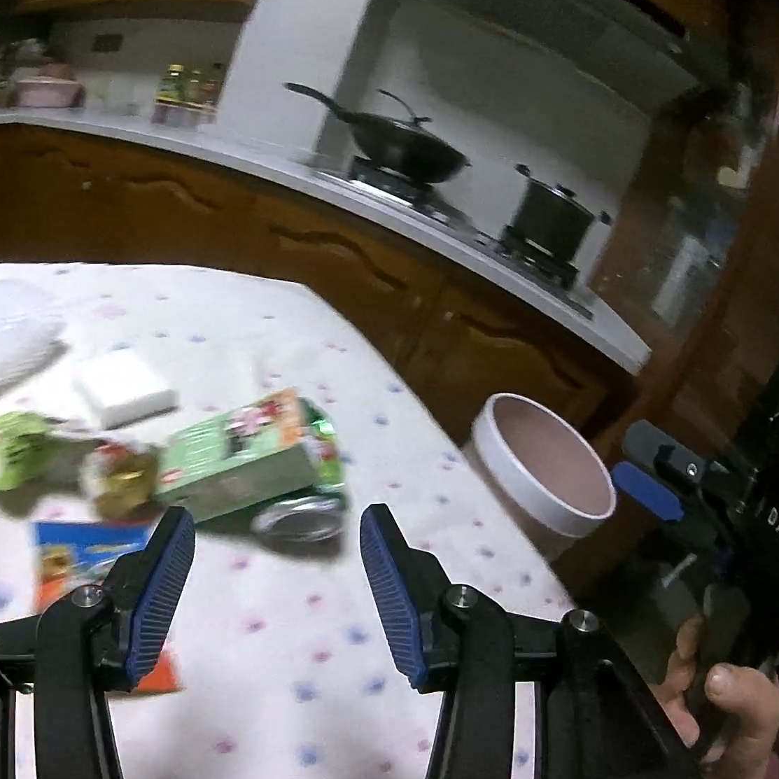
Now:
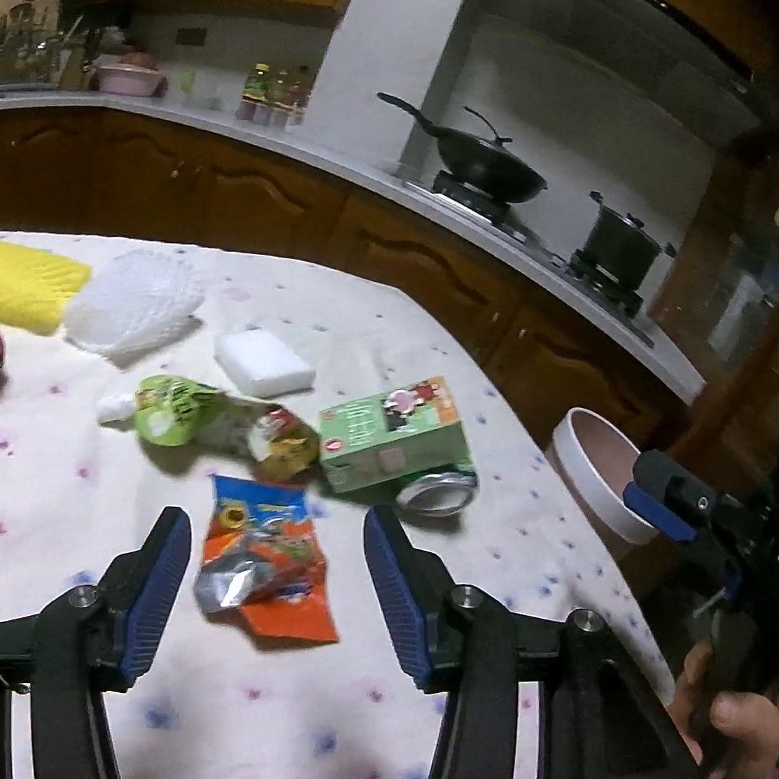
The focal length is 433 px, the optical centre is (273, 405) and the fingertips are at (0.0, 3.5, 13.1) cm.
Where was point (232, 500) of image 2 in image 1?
[56, 545]
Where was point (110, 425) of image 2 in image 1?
out of view
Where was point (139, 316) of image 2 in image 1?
out of view
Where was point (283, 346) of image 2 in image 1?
[143, 366]
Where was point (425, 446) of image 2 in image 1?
[270, 471]
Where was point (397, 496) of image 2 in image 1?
[253, 524]
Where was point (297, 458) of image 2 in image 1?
[133, 493]
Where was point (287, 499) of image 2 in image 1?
[127, 537]
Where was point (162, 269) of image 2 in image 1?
[22, 298]
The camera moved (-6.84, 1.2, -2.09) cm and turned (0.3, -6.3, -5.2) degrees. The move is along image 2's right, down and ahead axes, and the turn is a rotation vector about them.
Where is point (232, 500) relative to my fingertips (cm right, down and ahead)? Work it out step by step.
In image 1: (56, 545)
Lens distortion: too large to triangulate
Depth ≈ 21.0 cm
Right of the camera = (x - centre x) × depth / focal length = (232 - 273) × 21.0 / 433 = -2.0 cm
Down from the camera = (y - centre y) × depth / focal length = (500 - 405) × 21.0 / 433 = 4.6 cm
Offset = (right, down, depth) - fingertips = (-2.0, 4.6, 21.0) - (0.0, 3.5, 13.1) = (-2.0, 1.1, 7.9) cm
Would closing now pinch that exact spot? no
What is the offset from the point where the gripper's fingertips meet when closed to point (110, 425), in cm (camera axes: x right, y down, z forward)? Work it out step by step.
In image 1: out of view, so can't triangulate
Depth ≈ 25.2 cm
Right of the camera ≈ -10.0 cm
Down from the camera ≈ 1.3 cm
Offset = (right, down, depth) - fingertips = (-10.0, 1.3, 25.2) - (0.0, 3.5, 13.1) = (-10.0, -2.2, 12.1) cm
Would closing now pinch that exact spot? no
